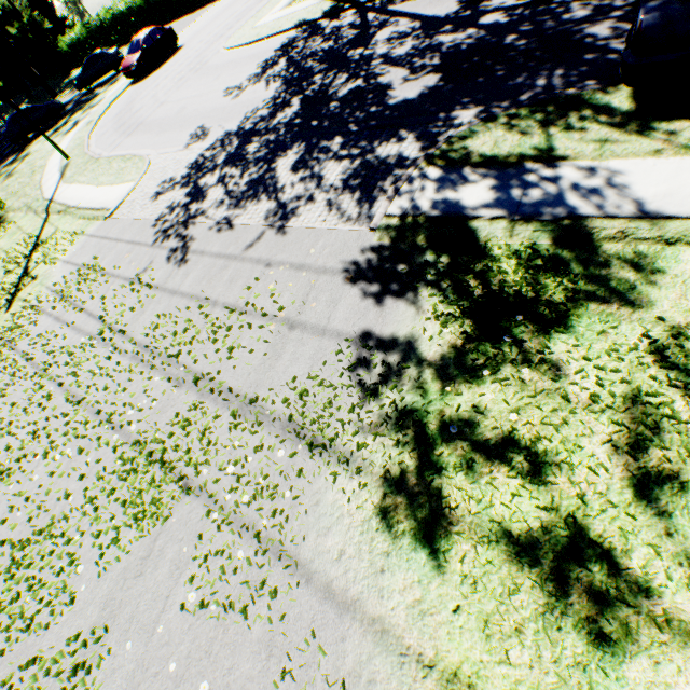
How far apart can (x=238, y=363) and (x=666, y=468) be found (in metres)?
5.19

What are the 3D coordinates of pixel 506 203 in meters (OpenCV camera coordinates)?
(2.40, -2.11, 5.13)

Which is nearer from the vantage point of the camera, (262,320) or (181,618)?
(181,618)

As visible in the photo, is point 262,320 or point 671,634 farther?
point 262,320

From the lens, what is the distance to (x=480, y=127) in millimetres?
6367

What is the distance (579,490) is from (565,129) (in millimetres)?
5506

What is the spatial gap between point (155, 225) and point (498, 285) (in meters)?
9.24

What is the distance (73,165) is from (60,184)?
5.99 ft

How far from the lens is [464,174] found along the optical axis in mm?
5836

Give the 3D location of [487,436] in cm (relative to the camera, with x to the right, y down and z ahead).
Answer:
(149, 95, 361)

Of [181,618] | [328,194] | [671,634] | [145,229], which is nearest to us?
[671,634]

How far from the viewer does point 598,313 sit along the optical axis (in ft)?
12.7

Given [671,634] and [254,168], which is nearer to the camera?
[671,634]

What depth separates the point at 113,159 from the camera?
14664mm

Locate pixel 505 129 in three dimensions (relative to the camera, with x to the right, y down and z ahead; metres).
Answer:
(2.82, -3.78, 6.07)

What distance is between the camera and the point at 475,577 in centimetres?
303

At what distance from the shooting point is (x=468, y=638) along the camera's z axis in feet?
9.31

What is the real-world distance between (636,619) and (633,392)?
1865 millimetres

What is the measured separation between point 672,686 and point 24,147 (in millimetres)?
40377

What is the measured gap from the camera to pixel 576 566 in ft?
9.30

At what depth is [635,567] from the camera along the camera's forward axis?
2709mm

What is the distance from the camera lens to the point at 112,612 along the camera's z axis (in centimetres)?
406

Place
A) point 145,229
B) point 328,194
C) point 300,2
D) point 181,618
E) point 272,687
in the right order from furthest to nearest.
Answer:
point 300,2 → point 145,229 → point 328,194 → point 181,618 → point 272,687
